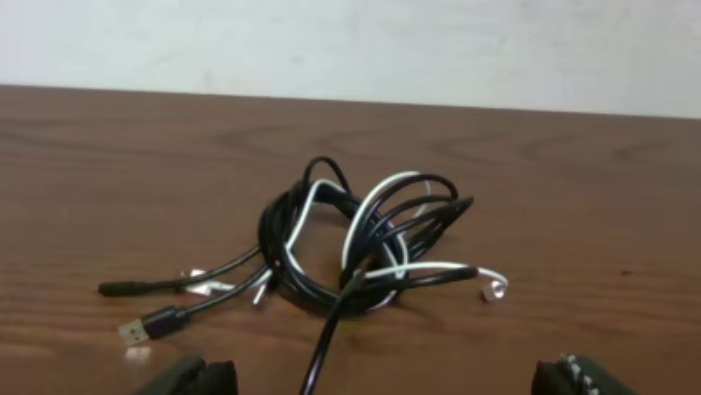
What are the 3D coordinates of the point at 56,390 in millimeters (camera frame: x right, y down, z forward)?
(-143, 94, 287)

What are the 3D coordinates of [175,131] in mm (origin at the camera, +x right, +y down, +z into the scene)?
(-157, -59, 522)

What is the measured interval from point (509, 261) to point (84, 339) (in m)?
0.273

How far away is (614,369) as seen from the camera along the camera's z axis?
1.064ft

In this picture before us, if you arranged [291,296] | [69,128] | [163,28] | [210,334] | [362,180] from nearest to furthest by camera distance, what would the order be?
[210,334]
[291,296]
[362,180]
[69,128]
[163,28]

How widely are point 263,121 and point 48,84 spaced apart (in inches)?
8.65

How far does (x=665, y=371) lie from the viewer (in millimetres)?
325

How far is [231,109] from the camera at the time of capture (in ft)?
1.889

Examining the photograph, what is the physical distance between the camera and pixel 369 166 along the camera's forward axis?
49.6cm

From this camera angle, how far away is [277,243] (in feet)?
1.080

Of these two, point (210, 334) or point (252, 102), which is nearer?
point (210, 334)

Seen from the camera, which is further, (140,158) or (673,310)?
(140,158)

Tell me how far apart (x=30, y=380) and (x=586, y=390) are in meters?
0.290

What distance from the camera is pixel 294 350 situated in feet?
1.045

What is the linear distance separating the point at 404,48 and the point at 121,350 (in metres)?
0.400

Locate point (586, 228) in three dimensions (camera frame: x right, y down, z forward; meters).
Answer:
(0.190, 0.025, 0.445)

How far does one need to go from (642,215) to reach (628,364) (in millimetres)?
184

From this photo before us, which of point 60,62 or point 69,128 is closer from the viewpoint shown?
point 69,128

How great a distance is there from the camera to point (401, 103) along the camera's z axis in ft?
2.022

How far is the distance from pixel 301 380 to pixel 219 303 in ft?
0.235

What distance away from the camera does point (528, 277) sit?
1.277ft

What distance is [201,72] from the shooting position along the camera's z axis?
0.584 m

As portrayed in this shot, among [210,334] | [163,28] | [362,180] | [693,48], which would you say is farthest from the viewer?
[693,48]
